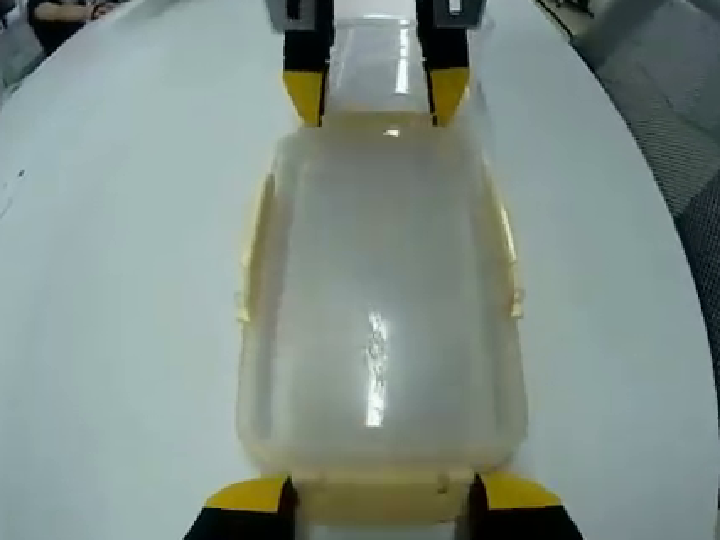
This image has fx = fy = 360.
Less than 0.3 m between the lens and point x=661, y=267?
Yes

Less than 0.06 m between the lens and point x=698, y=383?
No

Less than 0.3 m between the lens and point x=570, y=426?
Yes

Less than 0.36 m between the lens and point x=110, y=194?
Yes

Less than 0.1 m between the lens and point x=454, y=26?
No

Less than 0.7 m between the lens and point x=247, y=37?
Yes

